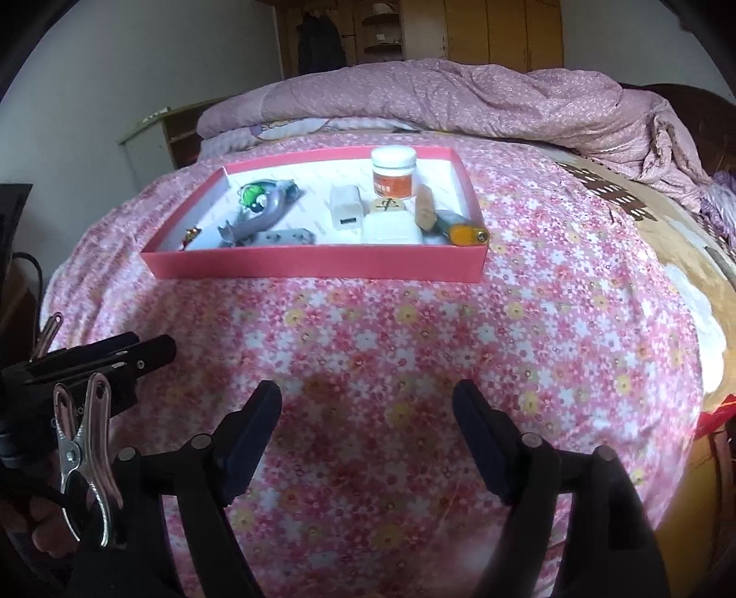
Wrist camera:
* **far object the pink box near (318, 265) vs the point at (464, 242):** the pink box near (318, 265)
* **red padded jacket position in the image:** no red padded jacket visible
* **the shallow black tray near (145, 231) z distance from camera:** not in the image
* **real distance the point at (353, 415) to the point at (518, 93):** 77.7 cm
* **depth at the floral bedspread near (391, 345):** 15.7 cm
